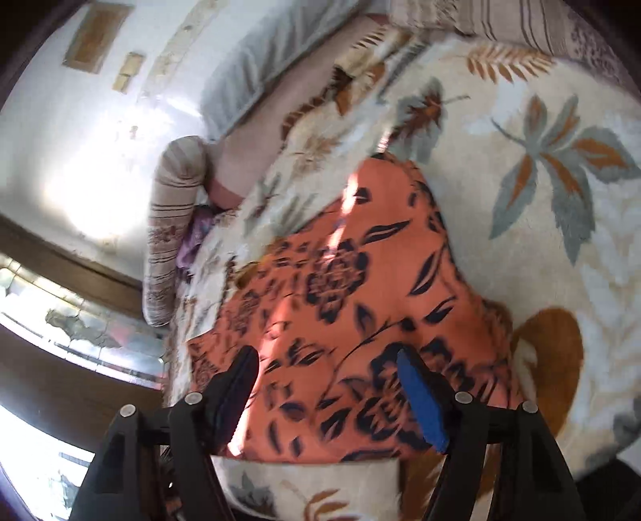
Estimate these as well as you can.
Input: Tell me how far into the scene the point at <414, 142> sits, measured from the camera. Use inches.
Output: approx. 9in
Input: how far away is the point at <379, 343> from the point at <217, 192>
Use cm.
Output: approx. 71cm
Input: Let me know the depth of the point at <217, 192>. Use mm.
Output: approx. 670mm
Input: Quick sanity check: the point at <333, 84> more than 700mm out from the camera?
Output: no
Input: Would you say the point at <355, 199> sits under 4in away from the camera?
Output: no
